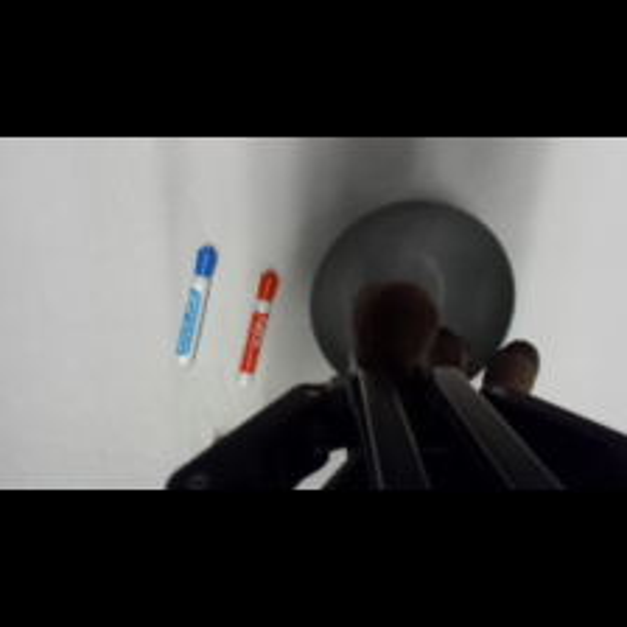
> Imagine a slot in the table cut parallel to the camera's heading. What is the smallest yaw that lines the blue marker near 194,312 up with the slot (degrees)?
About 15 degrees.
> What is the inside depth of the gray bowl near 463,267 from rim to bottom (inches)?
About 2.2 inches.
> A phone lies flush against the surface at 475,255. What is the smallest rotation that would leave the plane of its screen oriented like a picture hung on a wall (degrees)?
About 28 degrees.
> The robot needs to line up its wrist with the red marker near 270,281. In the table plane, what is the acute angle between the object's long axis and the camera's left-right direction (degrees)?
About 74 degrees.
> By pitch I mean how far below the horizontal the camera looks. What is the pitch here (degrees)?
About 79 degrees.
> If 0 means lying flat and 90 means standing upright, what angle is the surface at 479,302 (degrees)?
About 57 degrees.
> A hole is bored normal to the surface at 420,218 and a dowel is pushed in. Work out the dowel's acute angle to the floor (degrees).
About 28 degrees.
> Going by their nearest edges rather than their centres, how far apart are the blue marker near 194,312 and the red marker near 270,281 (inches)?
About 1.8 inches.
